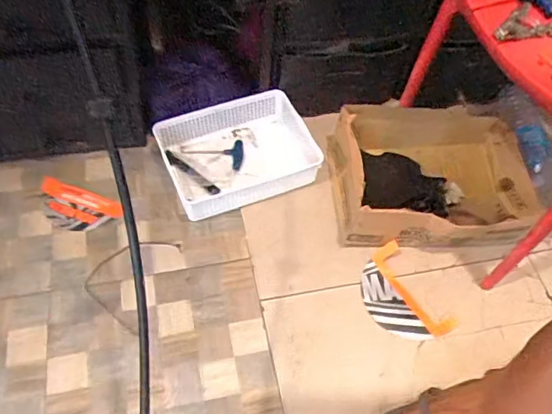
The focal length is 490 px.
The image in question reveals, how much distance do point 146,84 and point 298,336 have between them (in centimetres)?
61.1

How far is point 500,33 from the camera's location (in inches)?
31.05

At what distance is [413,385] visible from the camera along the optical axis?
0.91 metres

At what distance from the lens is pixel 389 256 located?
3.464ft

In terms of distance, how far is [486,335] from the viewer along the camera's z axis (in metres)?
0.97

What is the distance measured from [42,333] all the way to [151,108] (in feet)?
1.70

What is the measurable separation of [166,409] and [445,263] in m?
0.64

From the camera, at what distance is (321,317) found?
3.214 ft

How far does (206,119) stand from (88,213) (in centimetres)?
34.1

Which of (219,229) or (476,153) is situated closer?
(219,229)

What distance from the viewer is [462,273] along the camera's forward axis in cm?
105.6

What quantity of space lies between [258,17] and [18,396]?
2.806 ft

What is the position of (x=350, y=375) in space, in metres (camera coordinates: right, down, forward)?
(0.139, 0.315, 0.924)

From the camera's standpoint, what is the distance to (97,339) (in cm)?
91.4

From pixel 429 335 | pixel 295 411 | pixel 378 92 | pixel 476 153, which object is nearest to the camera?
pixel 295 411

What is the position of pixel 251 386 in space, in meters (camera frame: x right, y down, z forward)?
(-0.045, 0.324, 0.892)

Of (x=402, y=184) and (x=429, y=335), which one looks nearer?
(x=429, y=335)

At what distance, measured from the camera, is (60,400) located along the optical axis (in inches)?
33.59

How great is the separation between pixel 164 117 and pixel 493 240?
0.78 m

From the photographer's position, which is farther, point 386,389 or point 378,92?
point 378,92

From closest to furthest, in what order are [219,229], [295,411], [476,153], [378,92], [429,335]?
[295,411] < [429,335] < [219,229] < [476,153] < [378,92]

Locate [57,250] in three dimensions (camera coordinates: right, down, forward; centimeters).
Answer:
(-45.1, 8.9, 102.0)

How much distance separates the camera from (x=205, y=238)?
3.450 feet
